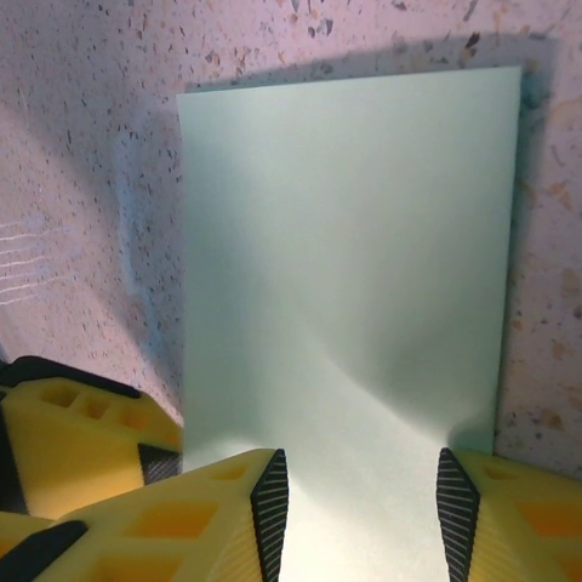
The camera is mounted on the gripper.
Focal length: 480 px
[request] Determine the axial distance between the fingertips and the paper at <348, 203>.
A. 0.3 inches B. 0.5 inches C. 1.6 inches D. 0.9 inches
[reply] D
